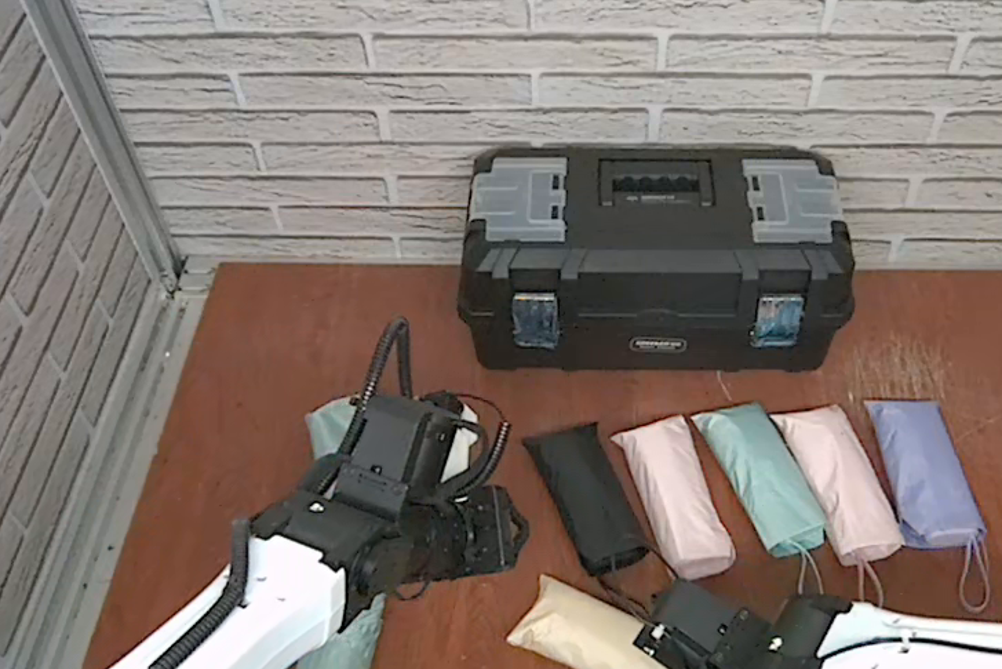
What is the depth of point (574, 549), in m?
0.980
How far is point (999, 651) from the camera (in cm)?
53.2
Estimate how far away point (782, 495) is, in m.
0.994
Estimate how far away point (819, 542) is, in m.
0.988
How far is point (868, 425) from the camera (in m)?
1.076
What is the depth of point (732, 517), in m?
1.009
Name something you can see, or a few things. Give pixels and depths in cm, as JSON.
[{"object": "black sleeved umbrella", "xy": [579, 472], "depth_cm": 101.8}, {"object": "lavender sleeved umbrella", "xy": [935, 502], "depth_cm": 99.4}]
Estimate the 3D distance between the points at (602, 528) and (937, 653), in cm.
45.6
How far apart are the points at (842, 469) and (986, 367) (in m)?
0.264
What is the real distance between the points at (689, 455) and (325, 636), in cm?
50.7
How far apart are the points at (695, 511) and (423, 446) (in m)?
0.373
